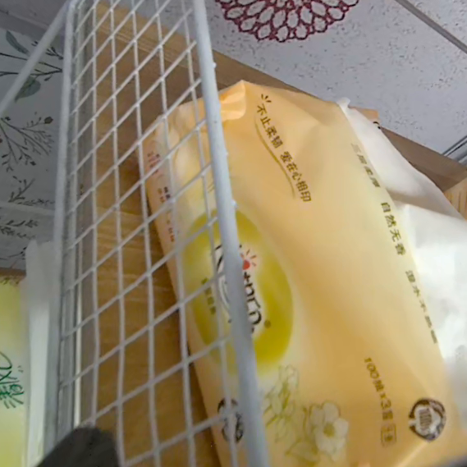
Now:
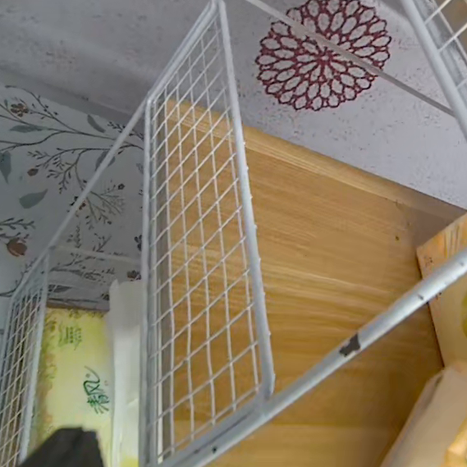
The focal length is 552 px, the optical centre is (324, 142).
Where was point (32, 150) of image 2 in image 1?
out of view
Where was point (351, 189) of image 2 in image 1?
hidden
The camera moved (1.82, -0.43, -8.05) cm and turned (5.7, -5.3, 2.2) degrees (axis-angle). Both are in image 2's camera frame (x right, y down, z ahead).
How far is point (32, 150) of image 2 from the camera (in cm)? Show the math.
Match in image 1: out of view, so can't triangulate
Estimated depth ≈ 54.1 cm
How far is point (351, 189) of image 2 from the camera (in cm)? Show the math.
Match in image 1: hidden, so can't triangulate
Estimated depth ≈ 38.2 cm
